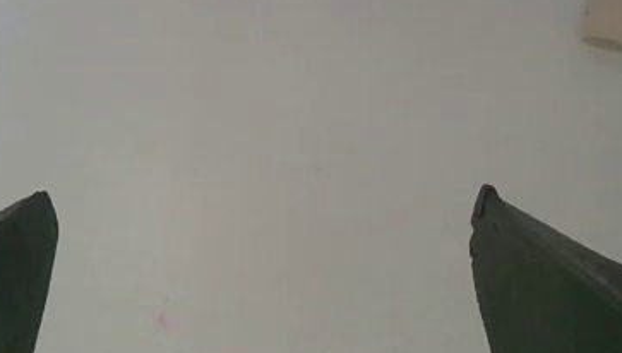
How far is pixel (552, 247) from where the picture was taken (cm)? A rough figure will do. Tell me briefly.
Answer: Relative to the camera, pixel (552, 247) sits at a depth of 12cm.
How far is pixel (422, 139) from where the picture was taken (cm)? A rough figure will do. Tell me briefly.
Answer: Relative to the camera, pixel (422, 139) sits at a depth of 41cm.
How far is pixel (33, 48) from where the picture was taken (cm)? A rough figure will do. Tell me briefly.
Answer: Relative to the camera, pixel (33, 48) sits at a depth of 53cm.
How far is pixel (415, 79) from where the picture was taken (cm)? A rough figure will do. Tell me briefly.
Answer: Relative to the camera, pixel (415, 79) sits at a depth of 42cm.
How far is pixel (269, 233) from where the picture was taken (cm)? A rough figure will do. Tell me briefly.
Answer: Relative to the camera, pixel (269, 233) sits at a depth of 43cm.
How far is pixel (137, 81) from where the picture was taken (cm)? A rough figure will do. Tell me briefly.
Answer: Relative to the camera, pixel (137, 81) sits at a depth of 49cm.
